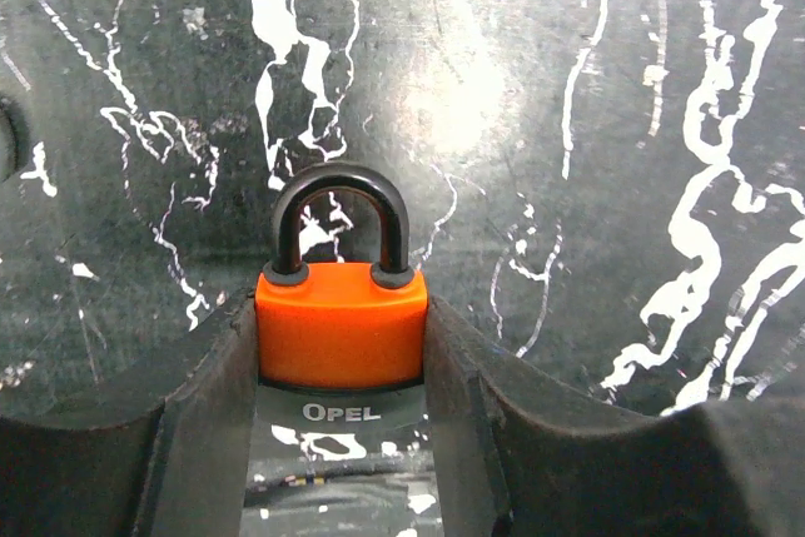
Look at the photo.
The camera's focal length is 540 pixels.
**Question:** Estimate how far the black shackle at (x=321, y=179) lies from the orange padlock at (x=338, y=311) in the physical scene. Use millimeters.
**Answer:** 30 millimetres

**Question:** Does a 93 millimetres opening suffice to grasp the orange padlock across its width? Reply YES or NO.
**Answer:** YES

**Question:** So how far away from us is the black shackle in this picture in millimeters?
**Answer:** 118 millimetres

